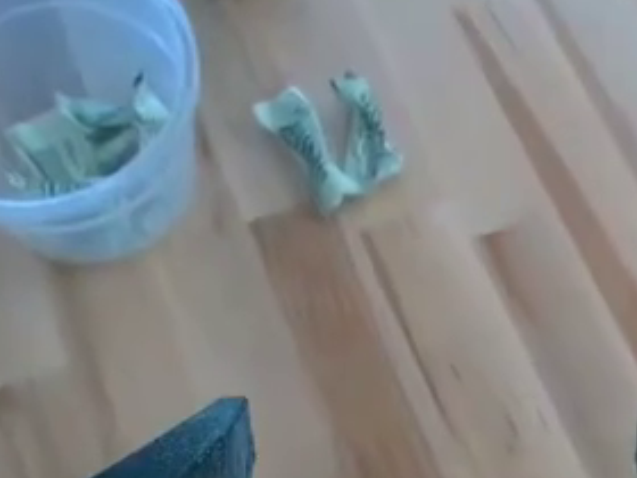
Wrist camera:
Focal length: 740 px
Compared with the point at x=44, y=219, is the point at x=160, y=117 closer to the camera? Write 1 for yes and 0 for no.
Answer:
0
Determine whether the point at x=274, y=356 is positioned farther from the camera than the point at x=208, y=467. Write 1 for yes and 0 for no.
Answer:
1
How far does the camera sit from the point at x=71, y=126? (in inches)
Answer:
12.7 inches
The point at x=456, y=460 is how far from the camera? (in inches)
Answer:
11.6 inches
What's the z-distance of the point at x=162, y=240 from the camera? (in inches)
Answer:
12.9 inches
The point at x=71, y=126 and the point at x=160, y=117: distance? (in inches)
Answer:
1.4 inches
